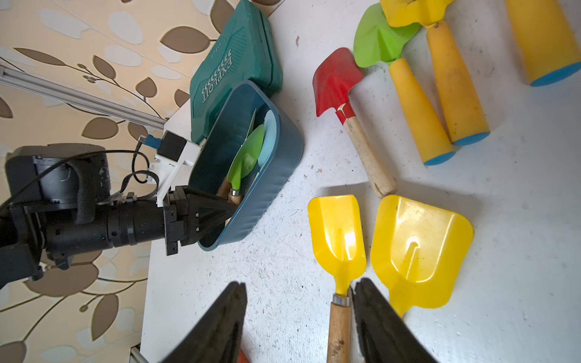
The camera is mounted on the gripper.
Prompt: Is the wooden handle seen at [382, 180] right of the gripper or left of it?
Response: Right.

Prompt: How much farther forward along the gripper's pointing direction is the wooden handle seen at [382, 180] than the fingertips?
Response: 11.7cm.

